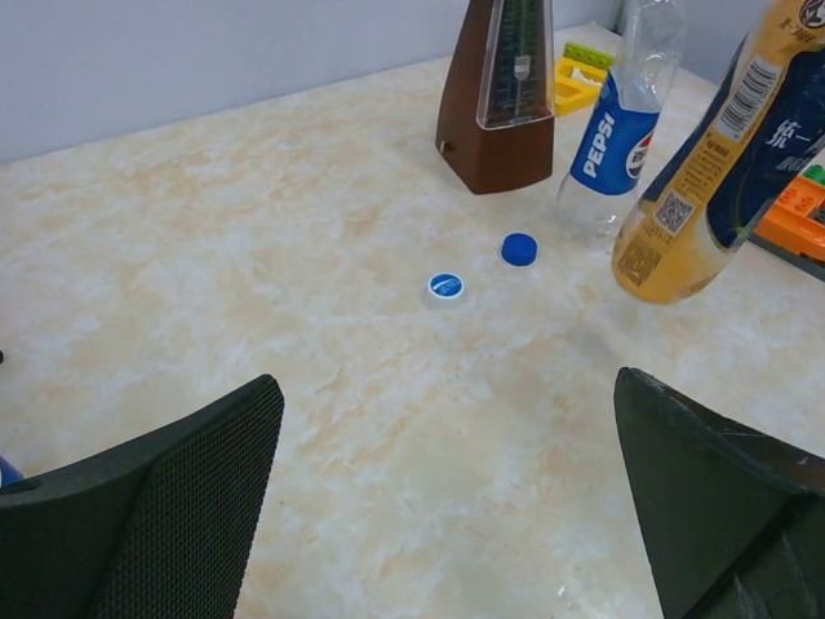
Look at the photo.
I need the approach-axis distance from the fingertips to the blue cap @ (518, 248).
26.6 centimeters

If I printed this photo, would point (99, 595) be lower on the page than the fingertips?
yes

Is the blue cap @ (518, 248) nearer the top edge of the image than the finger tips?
yes

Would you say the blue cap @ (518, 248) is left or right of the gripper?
right

